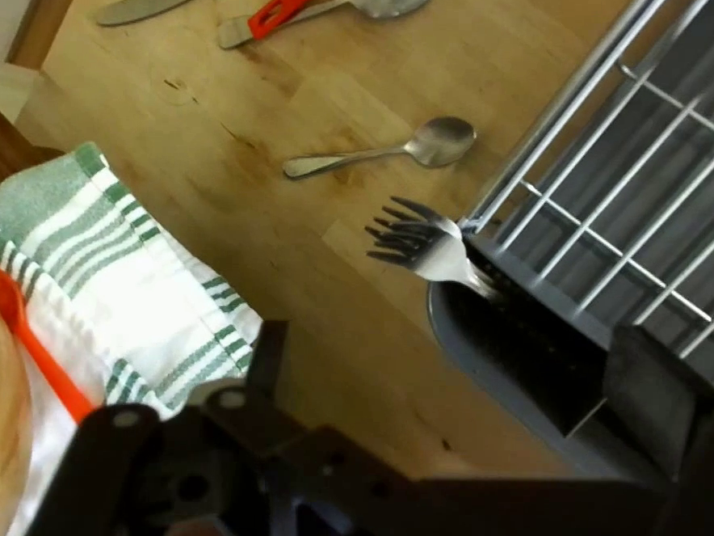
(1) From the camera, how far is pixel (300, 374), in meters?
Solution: That's 0.52m.
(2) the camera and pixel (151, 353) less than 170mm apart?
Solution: no
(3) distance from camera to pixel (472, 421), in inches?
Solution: Maybe 18in.
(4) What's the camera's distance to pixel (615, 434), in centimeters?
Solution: It's roughly 34cm from the lens.
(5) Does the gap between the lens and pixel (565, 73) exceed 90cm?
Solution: no
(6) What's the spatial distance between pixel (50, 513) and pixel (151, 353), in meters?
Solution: Around 0.30m.
